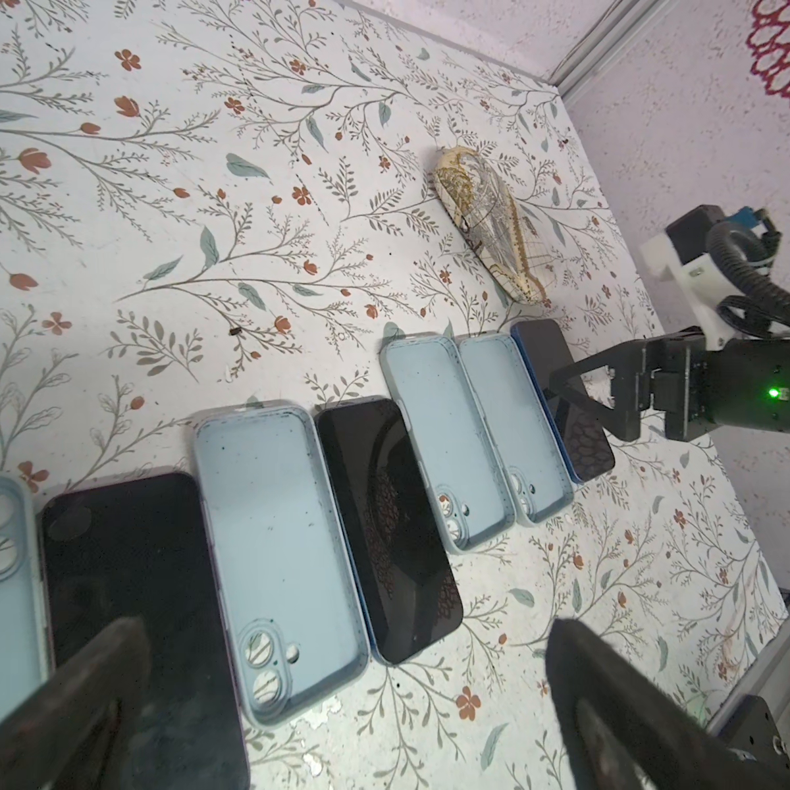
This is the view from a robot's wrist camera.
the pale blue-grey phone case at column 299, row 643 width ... 73 mm
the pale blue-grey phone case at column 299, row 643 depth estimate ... 235 mm
